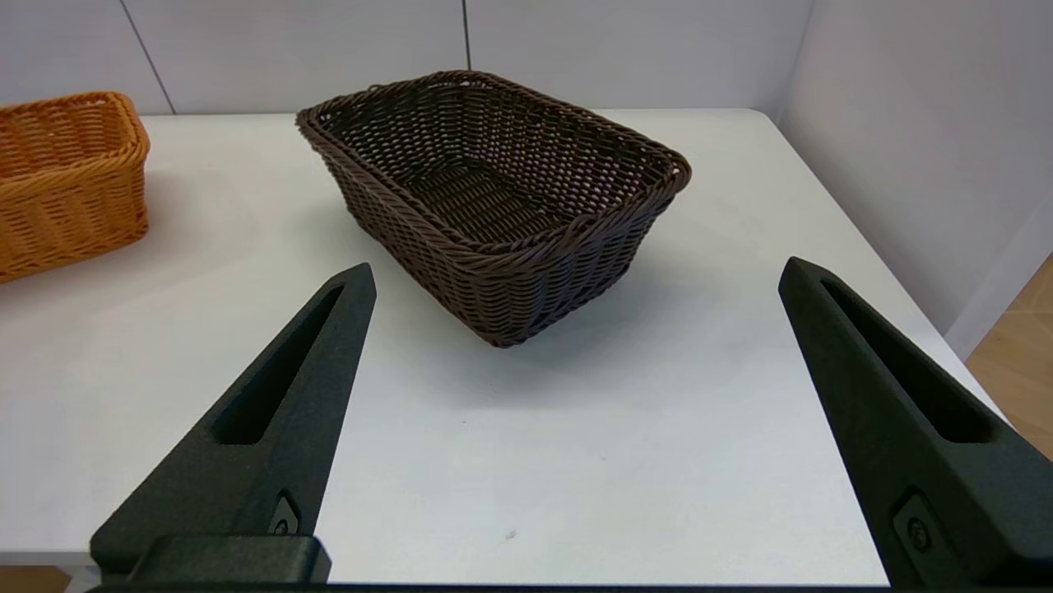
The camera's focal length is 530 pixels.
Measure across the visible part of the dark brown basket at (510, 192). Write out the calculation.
Actual size ≈ 19.6 cm
Edge pixels: (402, 265), (541, 94)
Size in pixels = √((541 − 402)² + (265 − 94)²) = 220 px
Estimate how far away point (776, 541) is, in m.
0.27
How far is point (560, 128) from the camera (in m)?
0.46
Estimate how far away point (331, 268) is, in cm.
46.6
